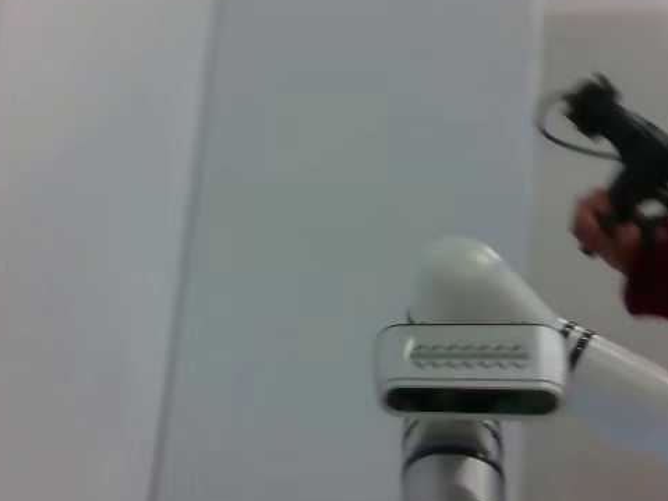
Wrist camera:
Work out how far the point at (161, 74) is from the camera's viewpoint. 0.923 m
Tell which is farther away: the point at (322, 417) or the point at (20, 317). the point at (322, 417)
how much farther is the point at (656, 486) compared to the point at (391, 119) 0.682 m
The point at (656, 486) to the point at (211, 148), how far? 1.168 m
